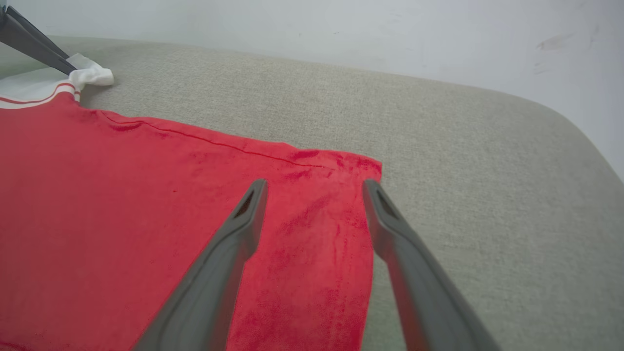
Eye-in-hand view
Q1. For the spot at pixel (265, 98) and the spot at pixel (270, 311), how much farther from the camera is the first? Reply in plain English.
A1. Something like 121 millimeters.

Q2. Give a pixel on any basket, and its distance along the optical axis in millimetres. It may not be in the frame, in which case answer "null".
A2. null

Q3. Point to any hem. It may not be in the frame, in which case answer "null".
A3. (358, 234)

